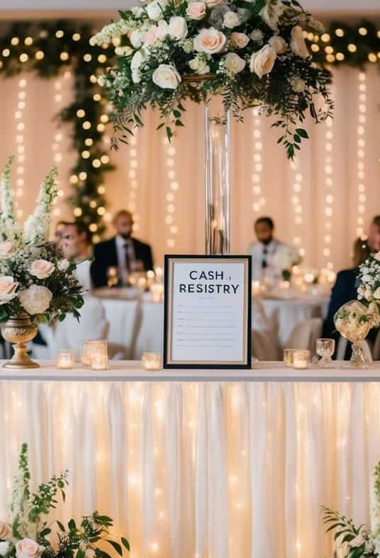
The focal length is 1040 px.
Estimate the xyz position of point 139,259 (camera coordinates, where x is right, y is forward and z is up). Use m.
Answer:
(-0.47, 9.61, 0.18)

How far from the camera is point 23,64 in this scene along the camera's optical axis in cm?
1052

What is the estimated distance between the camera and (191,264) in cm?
393

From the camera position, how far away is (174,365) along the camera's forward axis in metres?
3.90

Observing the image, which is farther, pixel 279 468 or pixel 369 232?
pixel 369 232

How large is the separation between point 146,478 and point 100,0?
602cm

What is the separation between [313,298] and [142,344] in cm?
133

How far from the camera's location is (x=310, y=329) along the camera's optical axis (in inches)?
281

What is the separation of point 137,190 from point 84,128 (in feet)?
2.73

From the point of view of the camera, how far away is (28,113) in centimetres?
1063

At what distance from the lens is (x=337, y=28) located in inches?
402

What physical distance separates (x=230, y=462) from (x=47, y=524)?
2.28 ft

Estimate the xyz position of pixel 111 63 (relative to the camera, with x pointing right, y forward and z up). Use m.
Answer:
(-0.79, 10.41, 2.16)

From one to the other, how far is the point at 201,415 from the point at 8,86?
751 centimetres

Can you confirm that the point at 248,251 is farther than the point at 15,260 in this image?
Yes

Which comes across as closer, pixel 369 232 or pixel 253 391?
pixel 253 391

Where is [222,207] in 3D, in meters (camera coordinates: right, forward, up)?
(0.13, 4.25, 0.29)

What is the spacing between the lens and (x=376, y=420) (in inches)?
150

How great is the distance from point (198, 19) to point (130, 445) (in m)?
1.60

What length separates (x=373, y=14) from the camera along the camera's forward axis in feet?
32.0

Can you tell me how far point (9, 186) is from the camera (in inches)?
161
